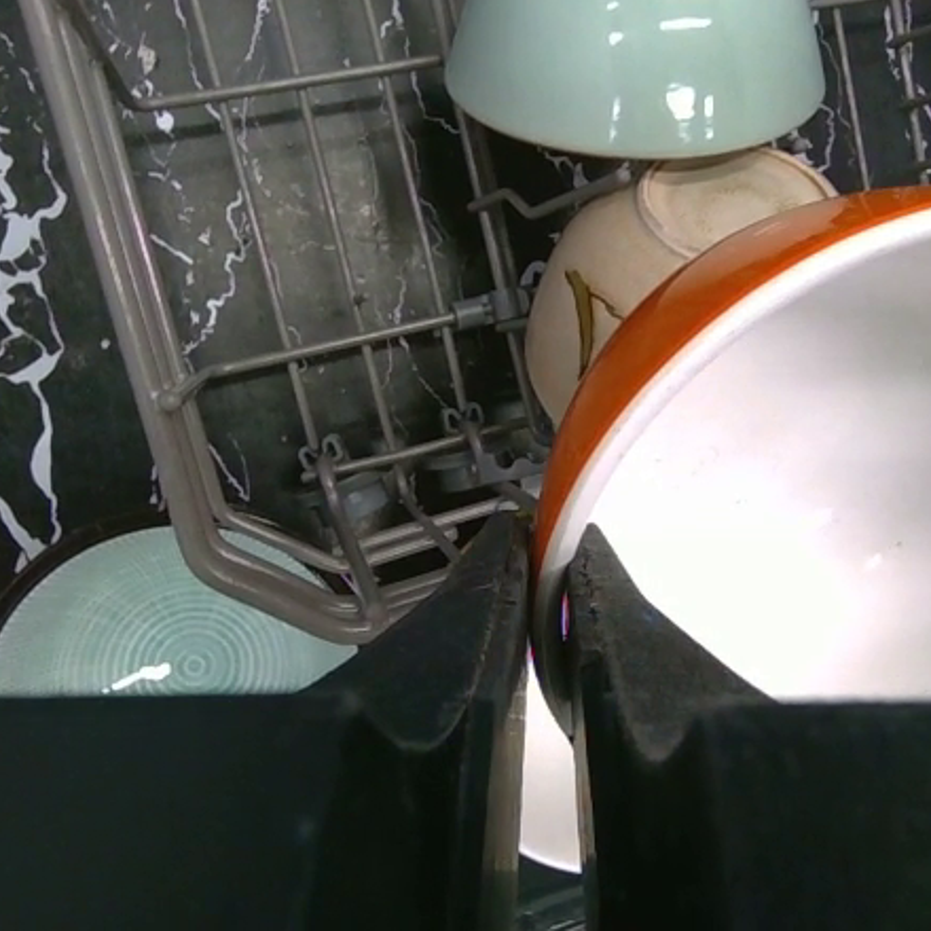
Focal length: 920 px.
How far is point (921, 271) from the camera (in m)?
0.141
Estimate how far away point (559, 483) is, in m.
0.122
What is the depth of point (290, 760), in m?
0.032
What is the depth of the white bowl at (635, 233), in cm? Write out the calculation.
Physical size ~ 9.5 cm
Edge pixels: (524, 350), (772, 149)
Size in pixels = sqrt((772 - 524)**2 + (350 - 149)**2) = 319 px
Distance = focal length * physical size / size in pixels = 920 * 9.5 / 319 = 27.4 cm
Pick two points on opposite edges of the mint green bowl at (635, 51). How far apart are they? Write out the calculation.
Physical size ~ 10.7 cm
Edge pixels: (455, 37), (815, 37)
Size in pixels = 815 - 455 = 360 px
